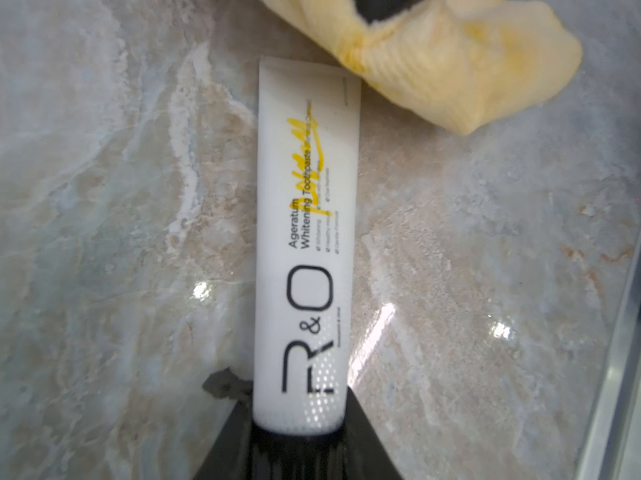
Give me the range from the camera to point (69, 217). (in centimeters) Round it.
Maybe 9 cm.
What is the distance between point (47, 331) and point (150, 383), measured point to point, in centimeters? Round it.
~4 cm
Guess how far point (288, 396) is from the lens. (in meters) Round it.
Its depth is about 0.07 m.
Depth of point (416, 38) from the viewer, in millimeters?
The depth is 80 mm.
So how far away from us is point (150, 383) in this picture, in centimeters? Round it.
About 9 cm.
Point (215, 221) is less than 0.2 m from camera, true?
Yes
